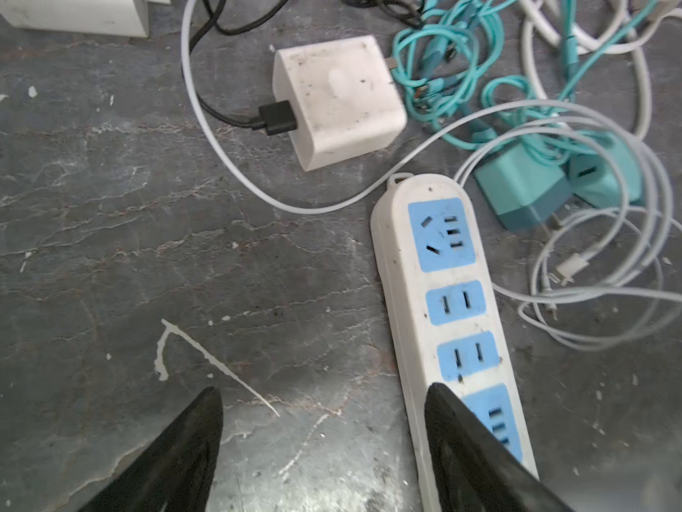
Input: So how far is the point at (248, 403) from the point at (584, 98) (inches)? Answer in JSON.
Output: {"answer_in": 13.3}
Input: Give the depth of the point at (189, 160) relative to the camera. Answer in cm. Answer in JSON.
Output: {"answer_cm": 14.6}
